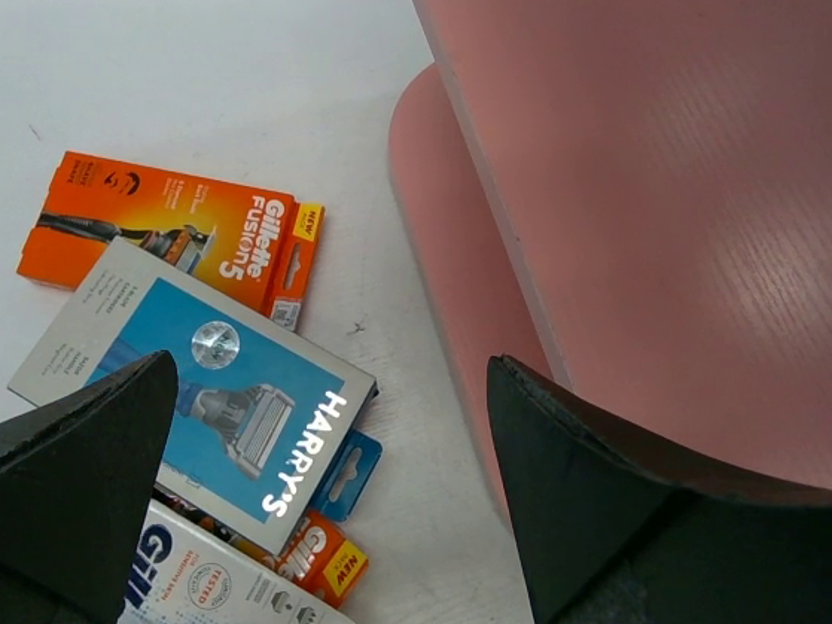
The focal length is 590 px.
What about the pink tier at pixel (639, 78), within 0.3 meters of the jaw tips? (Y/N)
Y
